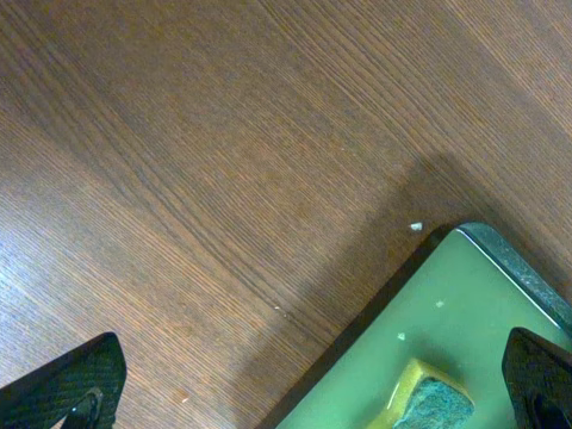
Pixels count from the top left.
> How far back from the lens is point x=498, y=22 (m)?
Looks like 0.294 m.
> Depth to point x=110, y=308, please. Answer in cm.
I'd estimate 29.7 cm.
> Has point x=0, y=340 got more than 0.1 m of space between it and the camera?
yes
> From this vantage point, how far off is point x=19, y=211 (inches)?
About 11.4 in.
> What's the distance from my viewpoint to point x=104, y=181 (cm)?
Its depth is about 29.1 cm.
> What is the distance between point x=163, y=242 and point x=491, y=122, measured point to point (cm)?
Around 27.3 cm, point to point.
